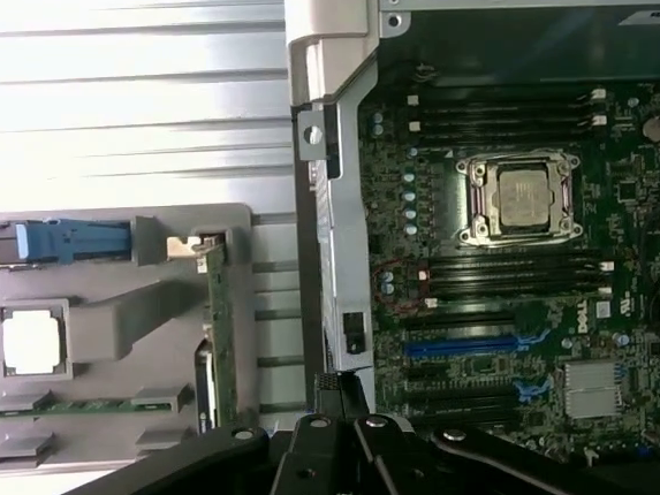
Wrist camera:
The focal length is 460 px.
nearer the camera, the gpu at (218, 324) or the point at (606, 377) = the gpu at (218, 324)
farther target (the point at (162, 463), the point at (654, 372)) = the point at (654, 372)
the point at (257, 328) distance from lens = 0.379 m
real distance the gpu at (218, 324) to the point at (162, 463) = 0.222 m
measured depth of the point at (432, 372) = 0.369 m
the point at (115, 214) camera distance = 0.363 m
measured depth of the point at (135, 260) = 0.327 m
